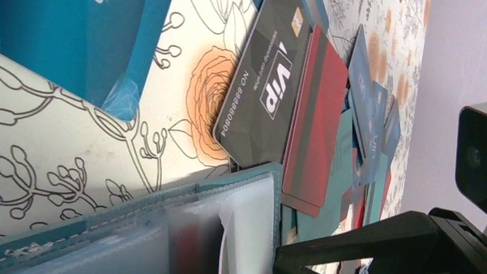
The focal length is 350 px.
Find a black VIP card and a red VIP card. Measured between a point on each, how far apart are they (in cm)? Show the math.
Black VIP card: at (254, 117), depth ≈ 13.8 cm
Red VIP card: at (309, 153), depth ≈ 18.3 cm
Offset across the image ≈ 3.5 cm
Depth offset = 18.3 - 13.8 = 4.5 cm
Straight-line distance = sqrt(offset across the image^2 + depth offset^2) = sqrt(3.5^2 + 4.5^2) = 5.7 cm
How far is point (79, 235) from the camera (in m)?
0.08
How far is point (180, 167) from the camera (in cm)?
10.9
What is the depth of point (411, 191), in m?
0.60
